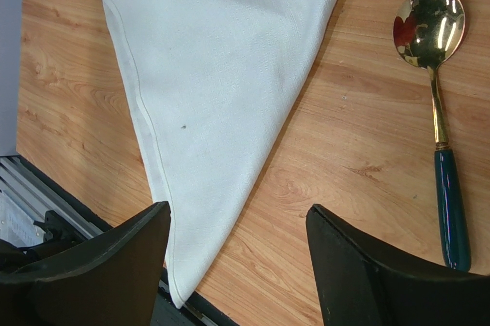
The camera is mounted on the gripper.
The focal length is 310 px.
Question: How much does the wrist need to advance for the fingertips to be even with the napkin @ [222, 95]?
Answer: 17.2 cm

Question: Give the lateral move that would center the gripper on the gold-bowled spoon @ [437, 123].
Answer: right: 13.5 cm

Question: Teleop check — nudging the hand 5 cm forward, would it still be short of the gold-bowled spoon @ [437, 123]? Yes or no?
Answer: yes

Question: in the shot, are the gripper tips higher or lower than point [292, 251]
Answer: higher

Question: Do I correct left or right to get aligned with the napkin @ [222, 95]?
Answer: left

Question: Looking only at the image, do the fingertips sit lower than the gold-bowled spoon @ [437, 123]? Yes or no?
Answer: yes

